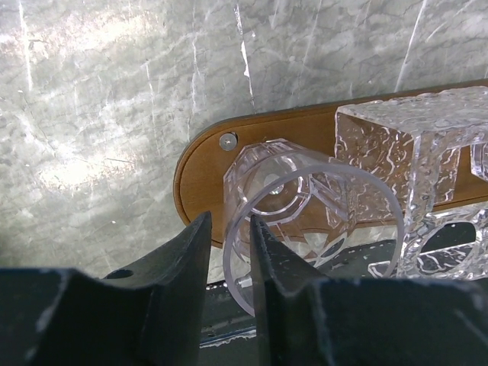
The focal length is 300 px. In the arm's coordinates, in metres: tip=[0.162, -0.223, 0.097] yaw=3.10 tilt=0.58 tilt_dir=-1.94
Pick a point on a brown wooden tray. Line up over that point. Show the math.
Brown wooden tray: at (309, 126)
Going straight down, the gripper lands at: (216, 181)
Offset right in the picture ≈ 0.063 m
Offset up in the picture ≈ 0.038 m
Picture right, in the arm's axes = (cos(yaw), sin(yaw)) = (cos(3.10), sin(3.10)) = (-0.999, 0.042)
Picture up, in the arm's axes = (-sin(yaw), cos(yaw)) = (-0.042, -0.999)
Move = offset right × picture right + offset up × picture up = 0.063 × (-0.999, 0.042) + 0.038 × (-0.042, -0.999) = (-0.065, -0.035) m
Target = tip + move = (0.162, -0.223) + (-0.065, -0.035) = (0.097, -0.258) m
Distance to move = √((-0.065)² + (-0.035)²) = 0.074 m
Lined up before the move (within 0.02 m)? 0.074 ≥ 0.02, so no
